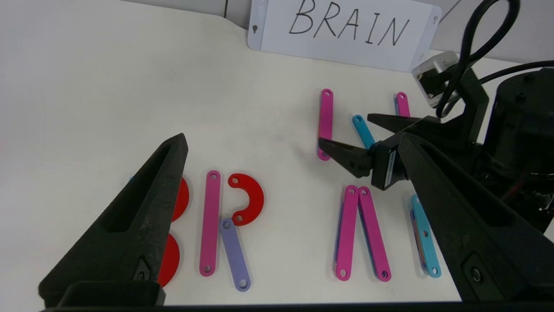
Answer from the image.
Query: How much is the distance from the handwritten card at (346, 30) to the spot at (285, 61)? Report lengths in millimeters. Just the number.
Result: 121
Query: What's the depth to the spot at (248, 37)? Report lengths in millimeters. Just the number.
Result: 465
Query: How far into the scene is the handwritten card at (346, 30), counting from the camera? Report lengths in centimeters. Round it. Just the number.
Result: 49
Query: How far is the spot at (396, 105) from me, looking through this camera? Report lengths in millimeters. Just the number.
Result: 503
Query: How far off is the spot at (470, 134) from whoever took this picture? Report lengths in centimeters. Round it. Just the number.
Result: 28
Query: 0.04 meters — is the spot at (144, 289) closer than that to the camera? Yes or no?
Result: No.
